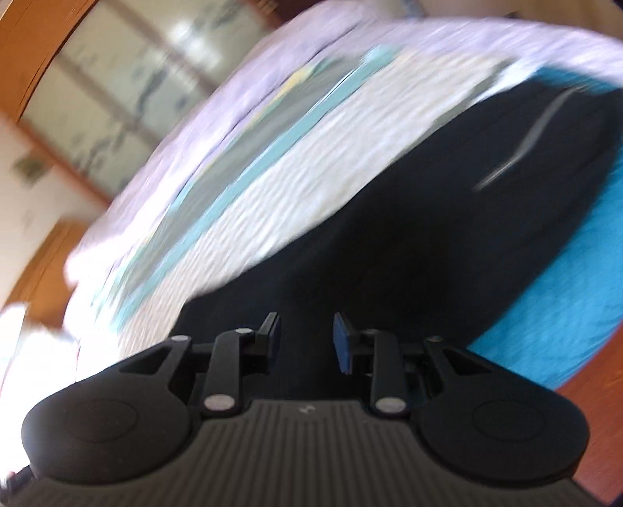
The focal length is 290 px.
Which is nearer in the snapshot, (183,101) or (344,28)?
(344,28)

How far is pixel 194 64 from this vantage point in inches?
69.71

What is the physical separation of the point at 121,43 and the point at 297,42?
1.763 metres

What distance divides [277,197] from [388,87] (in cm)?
19.2

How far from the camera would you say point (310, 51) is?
701 mm

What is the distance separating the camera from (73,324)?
960 millimetres

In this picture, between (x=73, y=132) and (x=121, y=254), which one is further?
(x=73, y=132)

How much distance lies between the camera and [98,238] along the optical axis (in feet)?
3.620

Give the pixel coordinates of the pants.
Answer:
(447, 218)

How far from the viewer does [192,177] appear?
70.5cm

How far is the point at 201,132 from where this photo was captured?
95.8cm

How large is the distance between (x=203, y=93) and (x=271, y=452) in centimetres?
240.5

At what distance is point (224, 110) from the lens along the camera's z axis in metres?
0.929

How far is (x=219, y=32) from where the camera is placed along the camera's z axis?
1.657 m

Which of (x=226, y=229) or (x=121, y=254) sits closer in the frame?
(x=226, y=229)

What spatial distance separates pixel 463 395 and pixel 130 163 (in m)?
2.676

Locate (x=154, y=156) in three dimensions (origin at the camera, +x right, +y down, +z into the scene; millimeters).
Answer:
(-640, -405, 1082)

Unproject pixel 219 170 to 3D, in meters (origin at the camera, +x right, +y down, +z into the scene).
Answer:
(-0.173, -0.165, 0.565)
